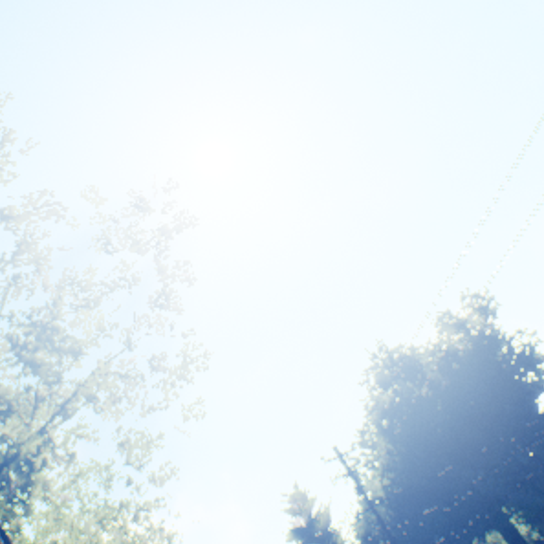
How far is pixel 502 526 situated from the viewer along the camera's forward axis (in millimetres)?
73706

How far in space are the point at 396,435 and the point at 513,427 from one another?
14803mm

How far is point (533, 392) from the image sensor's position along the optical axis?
72.0m

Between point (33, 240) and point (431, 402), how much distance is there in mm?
64496

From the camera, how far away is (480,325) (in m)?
76.0

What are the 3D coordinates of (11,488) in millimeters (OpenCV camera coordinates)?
(-10341, 8234, 23949)

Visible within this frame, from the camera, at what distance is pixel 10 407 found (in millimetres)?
17524

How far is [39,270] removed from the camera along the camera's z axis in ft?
65.8

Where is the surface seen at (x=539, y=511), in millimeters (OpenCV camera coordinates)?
(31650, 27827, 77987)

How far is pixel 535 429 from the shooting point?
64.8 metres

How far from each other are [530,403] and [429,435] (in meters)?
11.6

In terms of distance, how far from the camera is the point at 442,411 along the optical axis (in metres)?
78.9

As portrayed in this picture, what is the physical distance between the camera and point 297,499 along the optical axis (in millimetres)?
75263

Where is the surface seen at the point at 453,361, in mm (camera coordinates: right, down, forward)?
(22843, 10679, 79623)

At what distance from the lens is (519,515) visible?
3168 inches
